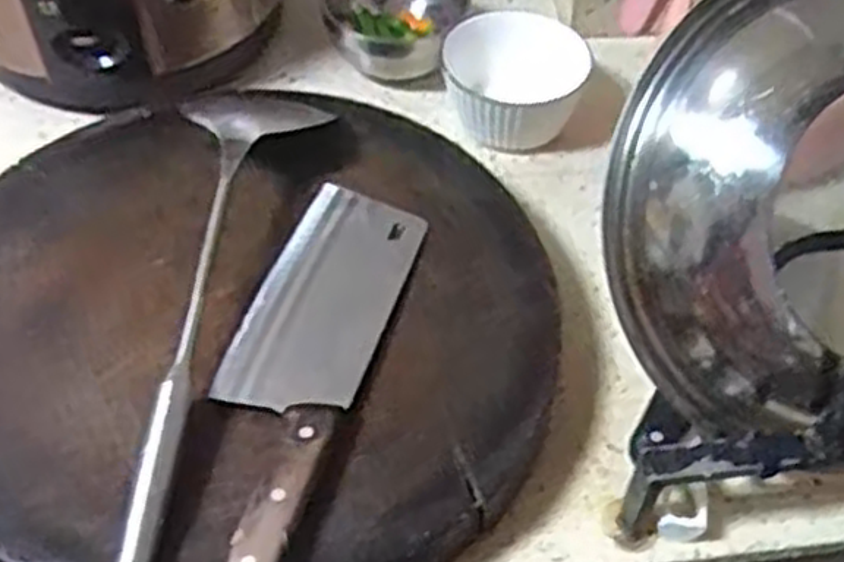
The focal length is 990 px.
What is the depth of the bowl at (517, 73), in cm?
76.5
